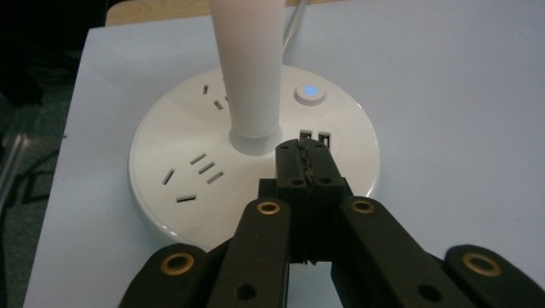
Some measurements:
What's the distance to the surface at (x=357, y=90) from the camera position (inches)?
7.6
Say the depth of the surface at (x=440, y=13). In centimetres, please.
26.0
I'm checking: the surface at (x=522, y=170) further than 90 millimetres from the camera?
yep
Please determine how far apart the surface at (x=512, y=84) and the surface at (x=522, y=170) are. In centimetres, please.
8.2
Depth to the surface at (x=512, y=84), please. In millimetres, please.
199
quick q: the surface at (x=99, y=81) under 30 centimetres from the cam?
yep
